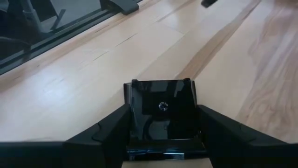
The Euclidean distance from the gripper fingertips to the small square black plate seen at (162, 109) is 0.1 inches.
